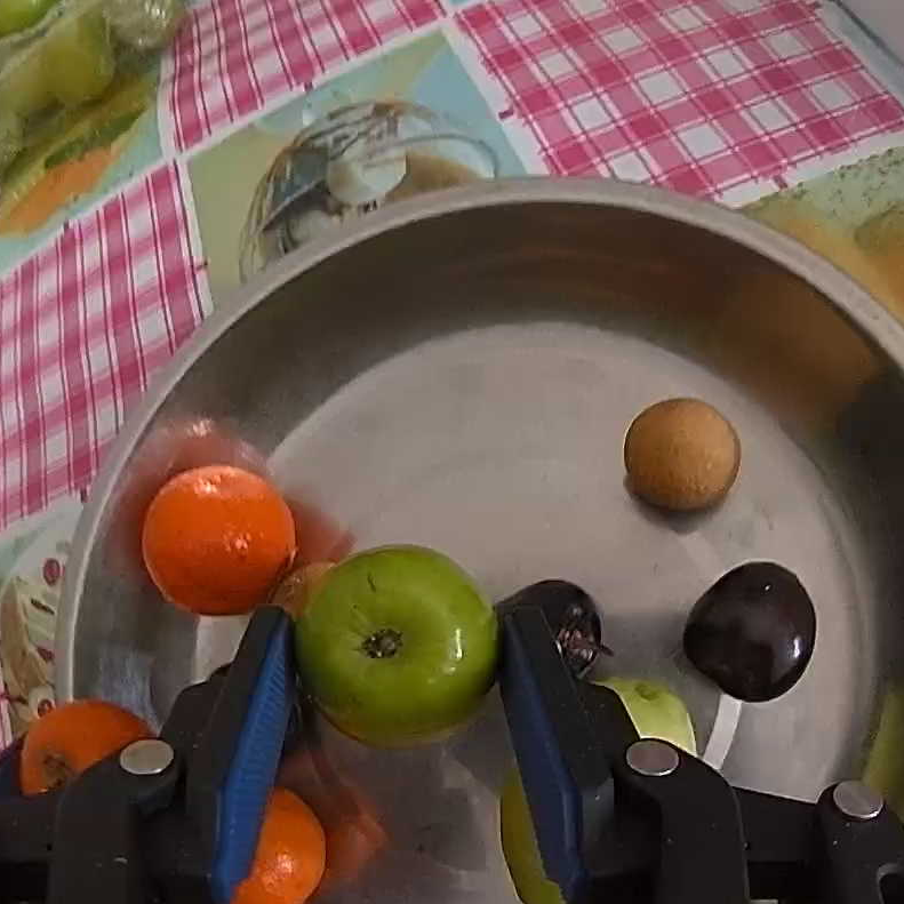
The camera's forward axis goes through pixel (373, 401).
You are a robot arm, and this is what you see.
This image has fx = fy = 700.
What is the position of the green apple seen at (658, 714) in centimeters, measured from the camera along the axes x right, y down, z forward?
5.4, 5.5, 12.6

